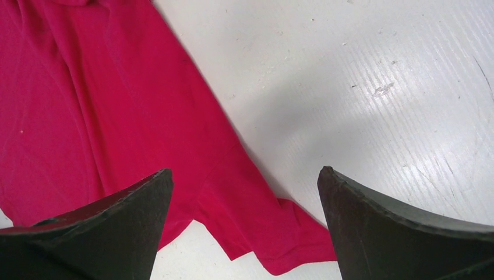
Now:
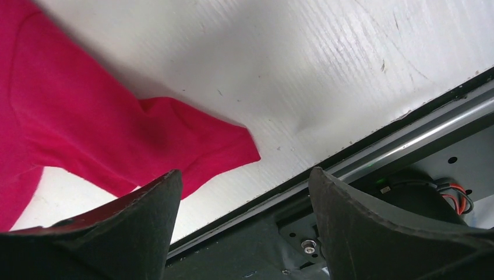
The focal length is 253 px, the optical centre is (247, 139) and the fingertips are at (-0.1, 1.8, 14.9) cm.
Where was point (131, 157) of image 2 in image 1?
[259, 233]
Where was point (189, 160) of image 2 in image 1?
[291, 246]
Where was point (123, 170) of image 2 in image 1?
[251, 239]
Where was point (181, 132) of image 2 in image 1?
[293, 225]
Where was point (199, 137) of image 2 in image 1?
[303, 232]
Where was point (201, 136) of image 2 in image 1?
[304, 231]
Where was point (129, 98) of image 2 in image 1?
[272, 195]
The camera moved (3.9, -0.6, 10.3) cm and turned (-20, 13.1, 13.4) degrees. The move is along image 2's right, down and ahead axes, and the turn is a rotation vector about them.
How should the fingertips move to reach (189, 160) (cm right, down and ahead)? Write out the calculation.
In image 1: (291, 246)
Lens distortion: small
Without the rotation = (291, 246) rotated by (20, -13.1, -13.4) degrees = (243, 146)
Disparity in x = 243 - 189 = 54 px
Pixels from centre = 243 - 247 = -4 px
Depth = (focal length * move right - pixels from centre * move ahead) / disparity = (253 * 3.9 - (-4) * 10.3) / 54 = (986.7 - (-41.2)) / 54 = 1027.9 / 54 = 19.0 cm
Right of the camera = (x - centre x) * depth / focal length = (189 - 247) * 19.0 / 253 = -4.4 cm
Down from the camera = (y - centre y) * depth / focal length = (160 - 139) * 19.0 / 253 = 1.6 cm
From the fingertips = (right, down, depth) - fingertips = (-4.4, 1.6, 19.0) - (-0.1, 1.8, 14.9) = (-4.3, -0.2, 4.1) cm
Would the fingertips close on that exact spot? no
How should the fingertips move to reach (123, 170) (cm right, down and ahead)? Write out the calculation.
In image 1: (251, 239)
Lens distortion: small
Without the rotation = (251, 239) rotated by (20, -13.1, -13.4) degrees = (206, 150)
Disparity in x = 206 - 123 = 83 px
Pixels from centre = 206 - 247 = -41 px
Depth = (focal length * move right - pixels from centre * move ahead) / disparity = (253 * 3.9 - (-41) * 10.3) / 83 = (986.7 - (-422.3)) / 83 = 1409 / 83 = 17.0 cm
Right of the camera = (x - centre x) * depth / focal length = (123 - 247) * 17.0 / 253 = -8.3 cm
Down from the camera = (y - centre y) * depth / focal length = (170 - 139) * 17.0 / 253 = 2.1 cm
From the fingertips = (right, down, depth) - fingertips = (-8.3, 2.1, 17.0) - (-0.1, 1.8, 14.9) = (-8.2, 0.3, 2.1) cm
Would the fingertips close on that exact spot? no
